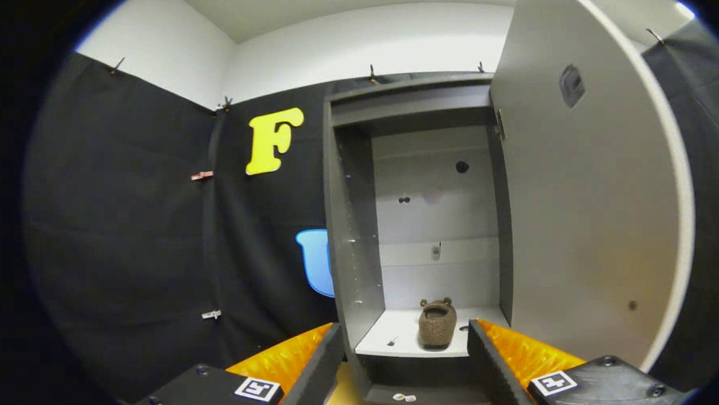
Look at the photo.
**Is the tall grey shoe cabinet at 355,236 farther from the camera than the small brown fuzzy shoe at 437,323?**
yep

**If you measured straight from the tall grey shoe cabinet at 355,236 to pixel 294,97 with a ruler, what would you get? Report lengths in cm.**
79.0 centimetres

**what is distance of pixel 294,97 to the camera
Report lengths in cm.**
102.4 centimetres

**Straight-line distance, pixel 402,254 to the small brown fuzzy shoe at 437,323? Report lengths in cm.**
31.3 centimetres

